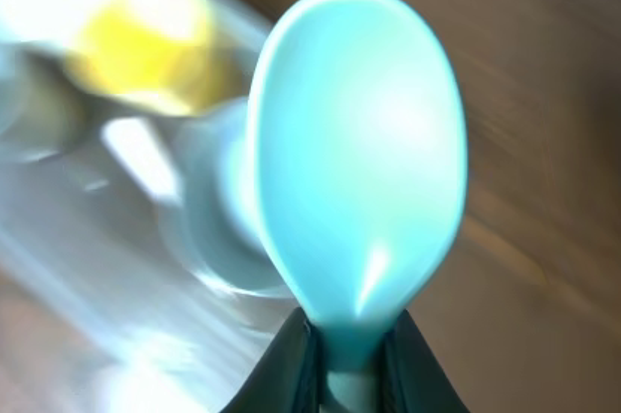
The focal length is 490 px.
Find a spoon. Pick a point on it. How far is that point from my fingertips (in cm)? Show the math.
Where the fingertips would meet: at (343, 347), depth: about 9.5 cm
Spoon: at (354, 120), depth: about 7.3 cm
Forward = object depth - fingertip depth = 7.3 - 9.5 = -2.2 cm
Right of the fingertips: about 0.2 cm
Down from the fingertips: about -4.2 cm
Total distance = sqrt(forward^2 + right^2 + down^2) = sqrt((-2.2)^2 + 0.2^2 + (-4.2)^2) = 4.7 cm
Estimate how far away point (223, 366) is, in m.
0.341
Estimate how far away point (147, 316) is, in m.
0.350
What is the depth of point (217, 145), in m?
0.311
